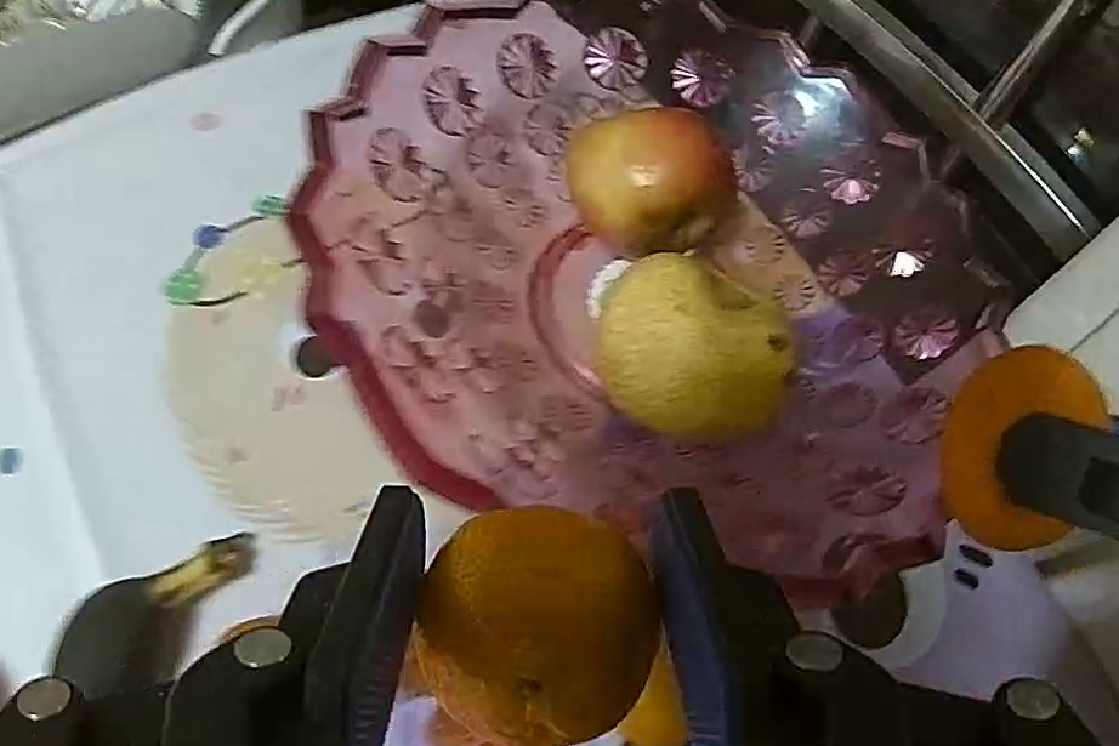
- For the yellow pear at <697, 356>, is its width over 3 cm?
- yes
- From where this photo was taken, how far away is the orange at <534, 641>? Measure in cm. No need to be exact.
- 10 cm
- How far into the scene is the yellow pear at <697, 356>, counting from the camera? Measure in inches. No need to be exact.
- 9 in
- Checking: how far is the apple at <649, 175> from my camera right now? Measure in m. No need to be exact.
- 0.27 m
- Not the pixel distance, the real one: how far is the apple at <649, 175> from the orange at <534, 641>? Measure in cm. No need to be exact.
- 20 cm
